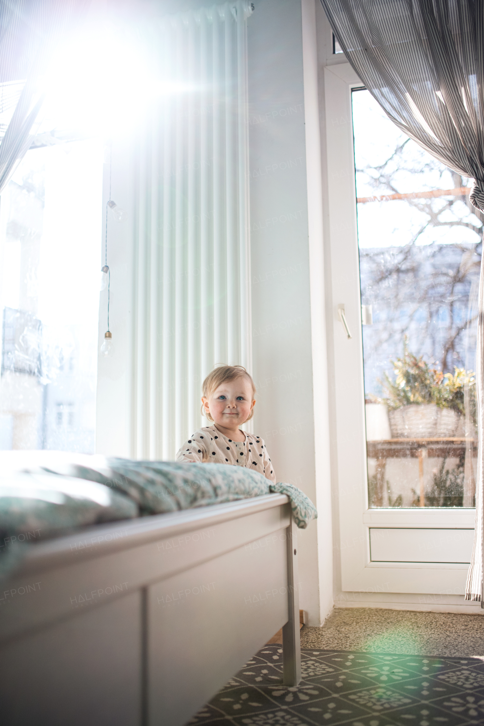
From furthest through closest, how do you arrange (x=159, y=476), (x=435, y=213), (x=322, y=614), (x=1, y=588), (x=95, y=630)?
(x=435, y=213) > (x=322, y=614) > (x=159, y=476) > (x=95, y=630) > (x=1, y=588)

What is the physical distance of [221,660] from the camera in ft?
2.70

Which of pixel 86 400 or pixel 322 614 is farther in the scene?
pixel 86 400

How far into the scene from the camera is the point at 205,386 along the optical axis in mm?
1793

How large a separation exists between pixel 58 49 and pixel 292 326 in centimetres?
136

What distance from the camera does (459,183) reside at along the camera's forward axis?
2.02 m

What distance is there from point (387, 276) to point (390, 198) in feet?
1.01

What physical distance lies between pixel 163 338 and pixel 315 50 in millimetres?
1303

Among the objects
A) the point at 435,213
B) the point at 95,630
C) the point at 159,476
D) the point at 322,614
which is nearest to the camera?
the point at 95,630

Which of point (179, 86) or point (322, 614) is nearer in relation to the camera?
point (322, 614)

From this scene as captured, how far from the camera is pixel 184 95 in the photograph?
6.73 feet

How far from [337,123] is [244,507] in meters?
1.79

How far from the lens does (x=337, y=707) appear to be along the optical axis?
3.65 feet

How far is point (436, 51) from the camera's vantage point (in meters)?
1.76

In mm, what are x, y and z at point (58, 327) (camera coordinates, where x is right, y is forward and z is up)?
(-768, 2260, 148)

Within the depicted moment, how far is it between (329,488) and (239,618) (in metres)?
1.12

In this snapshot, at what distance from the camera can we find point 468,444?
6.28ft

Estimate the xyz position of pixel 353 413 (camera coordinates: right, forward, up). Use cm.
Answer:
(42, 203, -19)

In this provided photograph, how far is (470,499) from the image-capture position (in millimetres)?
1882

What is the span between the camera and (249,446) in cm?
169

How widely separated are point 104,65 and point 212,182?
2.28ft

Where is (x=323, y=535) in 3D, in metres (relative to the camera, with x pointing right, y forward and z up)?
(0.28, 1.82, -0.58)

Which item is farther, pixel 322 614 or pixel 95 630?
pixel 322 614
